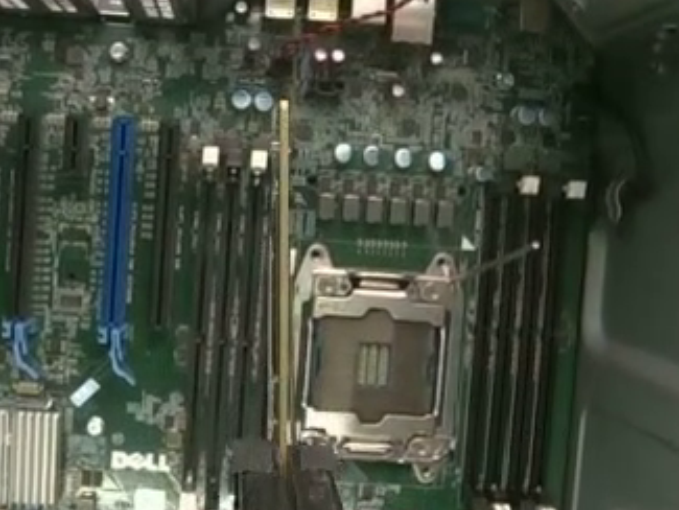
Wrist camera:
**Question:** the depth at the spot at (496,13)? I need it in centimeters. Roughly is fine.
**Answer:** 37 cm.

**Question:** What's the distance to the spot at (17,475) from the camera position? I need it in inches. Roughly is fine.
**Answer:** 14 in.

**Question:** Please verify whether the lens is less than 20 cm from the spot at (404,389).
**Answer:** No.

